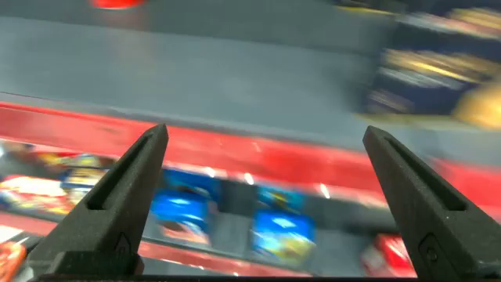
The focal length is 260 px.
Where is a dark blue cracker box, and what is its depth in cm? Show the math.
Location: (284, 231)
Endpoints: (254, 233), (313, 242)
Span in the image = √((313 − 254)² + (242 − 233)²) = 60 px
Actual span ≈ 10.3 cm
Distance = focal length × actual span ÷ span in the image = 260 × 10.3 ÷ 60 = 44.6 cm
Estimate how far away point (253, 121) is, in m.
0.22
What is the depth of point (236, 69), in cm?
26.8
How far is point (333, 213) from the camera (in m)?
0.59
